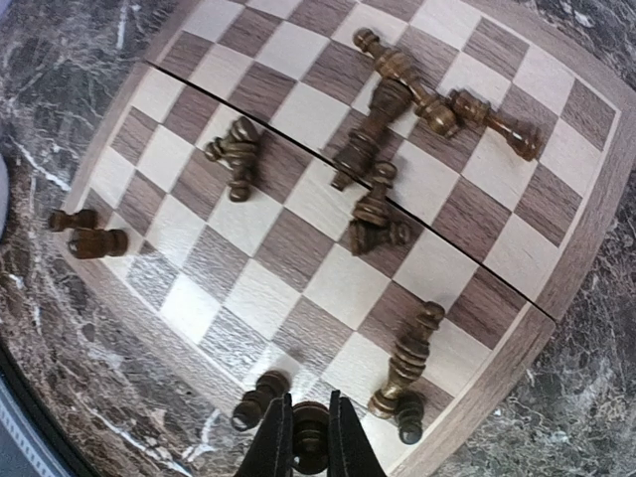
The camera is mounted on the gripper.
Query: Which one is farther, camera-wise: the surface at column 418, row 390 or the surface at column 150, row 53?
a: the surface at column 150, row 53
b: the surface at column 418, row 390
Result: a
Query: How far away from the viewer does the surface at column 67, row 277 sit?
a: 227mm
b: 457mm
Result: a
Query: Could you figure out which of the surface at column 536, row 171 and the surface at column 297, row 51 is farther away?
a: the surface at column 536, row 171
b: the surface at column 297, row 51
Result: b
